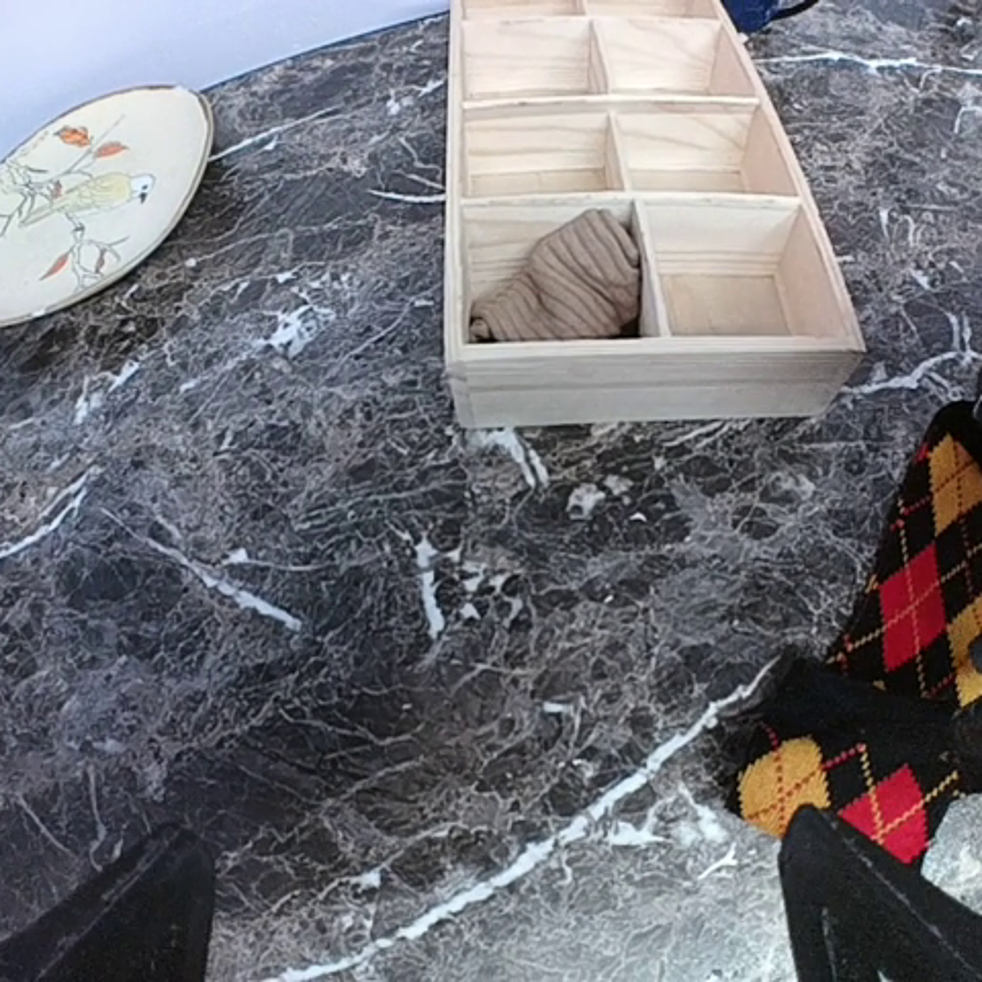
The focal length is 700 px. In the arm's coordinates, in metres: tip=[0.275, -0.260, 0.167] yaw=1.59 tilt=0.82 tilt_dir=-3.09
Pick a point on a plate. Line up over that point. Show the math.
Plate: at (70, 213)
Spot straight below the gripper: (512, 813)
Gap right in the image ≈ -0.260 m
Gap up in the image ≈ 0.316 m
Image right, in the arm's axes = (cos(yaw), sin(yaw)) = (cos(1.59), sin(1.59)) = (-0.019, 1.000)
Image up, in the arm's axes = (-sin(yaw), cos(yaw)) = (-1.000, -0.019)
Move = gap right × image right + gap up × image up = -0.260 × (-0.019, 1.000) + 0.316 × (-1.000, -0.019) = (-0.311, -0.266) m
Target = tip + move = (0.275, -0.260) + (-0.311, -0.266) = (-0.036, -0.526) m
Distance to move = √((-0.311)² + (-0.266)²) = 0.409 m
Lined up before the move (within 0.02 m)? 0.409 ≥ 0.02, so no
